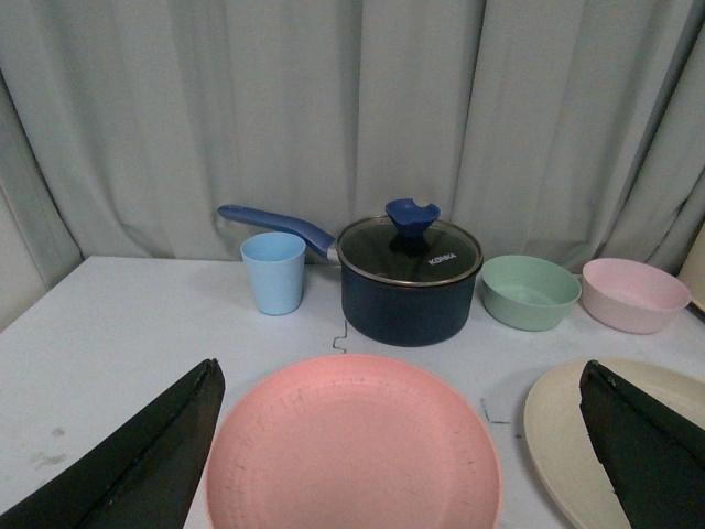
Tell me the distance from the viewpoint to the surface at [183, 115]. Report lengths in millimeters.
About 512 millimeters from the camera.
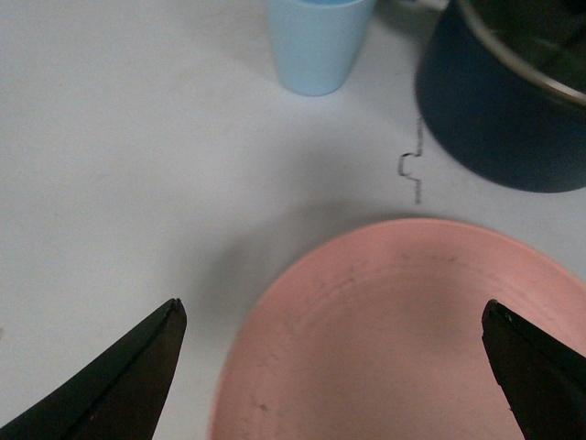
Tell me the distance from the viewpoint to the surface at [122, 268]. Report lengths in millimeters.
About 230 millimeters from the camera.
